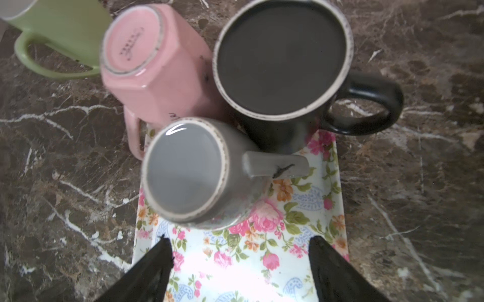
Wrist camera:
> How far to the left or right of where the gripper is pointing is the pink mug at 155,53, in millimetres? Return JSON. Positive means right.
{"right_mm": -49}
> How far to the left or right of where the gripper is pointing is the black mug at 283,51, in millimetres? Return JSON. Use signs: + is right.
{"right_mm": 26}
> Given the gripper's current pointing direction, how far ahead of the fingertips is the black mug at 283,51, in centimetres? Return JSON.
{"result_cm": 5.1}
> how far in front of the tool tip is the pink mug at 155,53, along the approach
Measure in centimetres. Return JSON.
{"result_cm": 5.0}
